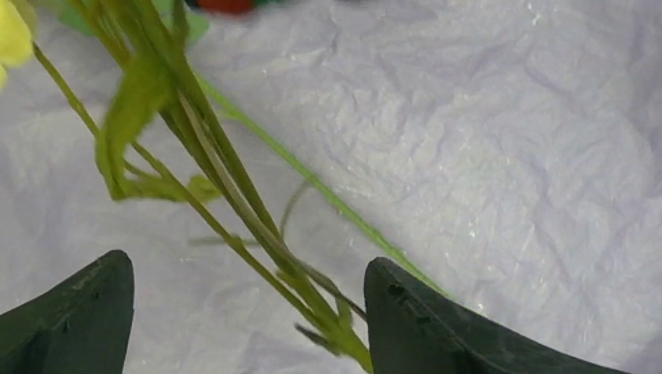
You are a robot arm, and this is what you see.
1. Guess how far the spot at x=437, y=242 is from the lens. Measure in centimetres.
Around 37 centimetres.
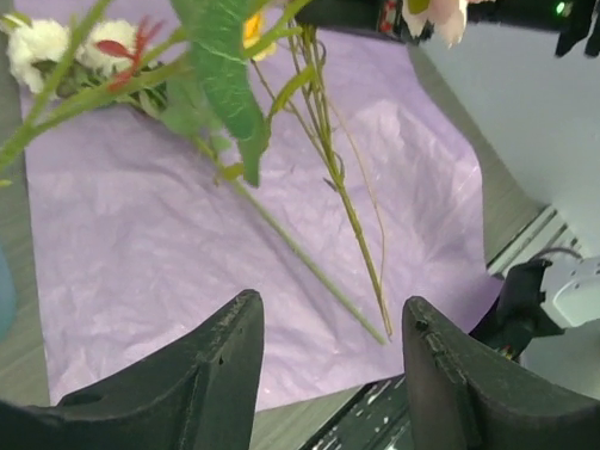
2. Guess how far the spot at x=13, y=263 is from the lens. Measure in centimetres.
Around 48 centimetres.
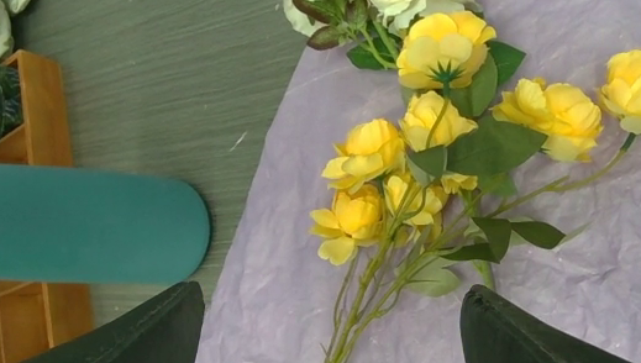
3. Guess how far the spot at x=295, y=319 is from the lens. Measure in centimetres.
Around 43 centimetres.
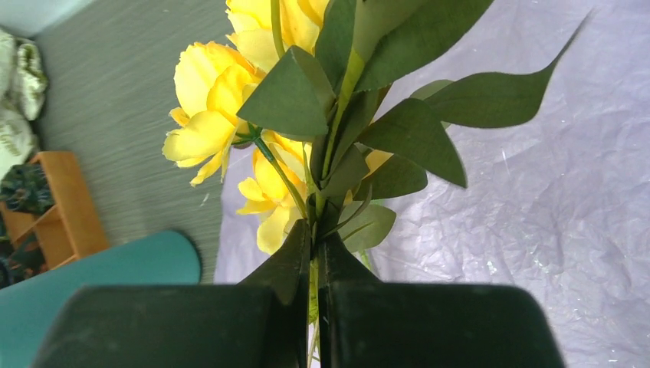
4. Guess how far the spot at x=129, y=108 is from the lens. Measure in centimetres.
Around 48 centimetres.
